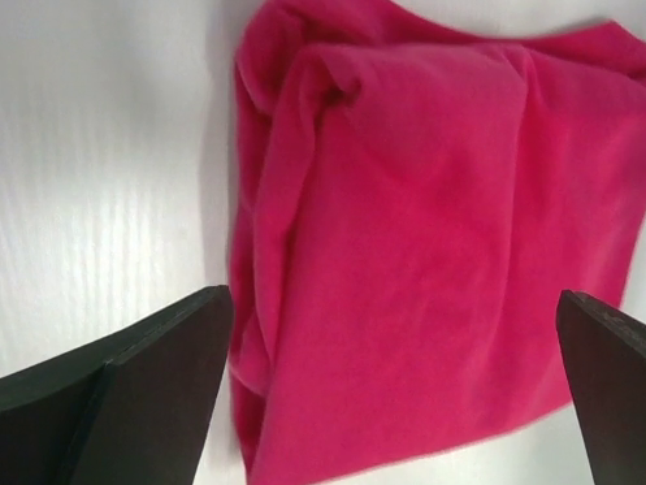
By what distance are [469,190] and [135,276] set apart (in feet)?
0.428

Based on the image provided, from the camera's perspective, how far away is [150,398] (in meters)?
0.106

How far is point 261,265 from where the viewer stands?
20.9 cm

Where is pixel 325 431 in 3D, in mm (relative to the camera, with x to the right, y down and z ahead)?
(2, 81, 247)

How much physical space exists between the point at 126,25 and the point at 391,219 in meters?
0.110

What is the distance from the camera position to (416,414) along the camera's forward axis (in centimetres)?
26.0

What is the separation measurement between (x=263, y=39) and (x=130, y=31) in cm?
4.1

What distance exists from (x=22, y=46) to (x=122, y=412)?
0.130m

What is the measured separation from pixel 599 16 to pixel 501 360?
0.179 metres

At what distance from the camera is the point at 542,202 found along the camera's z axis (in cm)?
24.9

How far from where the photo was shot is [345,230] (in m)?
0.210

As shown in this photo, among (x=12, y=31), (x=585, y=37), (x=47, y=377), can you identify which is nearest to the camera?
(x=47, y=377)

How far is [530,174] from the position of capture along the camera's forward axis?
245mm

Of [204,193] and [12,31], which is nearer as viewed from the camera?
[12,31]

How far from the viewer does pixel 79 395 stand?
85 millimetres

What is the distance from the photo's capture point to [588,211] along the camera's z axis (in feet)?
0.857

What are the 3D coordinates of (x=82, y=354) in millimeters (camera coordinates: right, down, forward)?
(-40, 19, 103)

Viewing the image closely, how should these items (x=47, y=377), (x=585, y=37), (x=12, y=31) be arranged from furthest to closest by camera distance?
1. (x=585, y=37)
2. (x=12, y=31)
3. (x=47, y=377)

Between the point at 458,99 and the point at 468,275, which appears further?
the point at 468,275

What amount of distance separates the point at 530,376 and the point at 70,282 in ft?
0.699

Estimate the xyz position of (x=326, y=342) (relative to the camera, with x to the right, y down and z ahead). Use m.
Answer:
(0.002, 0.040, 0.228)

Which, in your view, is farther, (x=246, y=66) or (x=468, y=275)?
(x=468, y=275)

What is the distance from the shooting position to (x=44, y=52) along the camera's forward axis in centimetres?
18.0
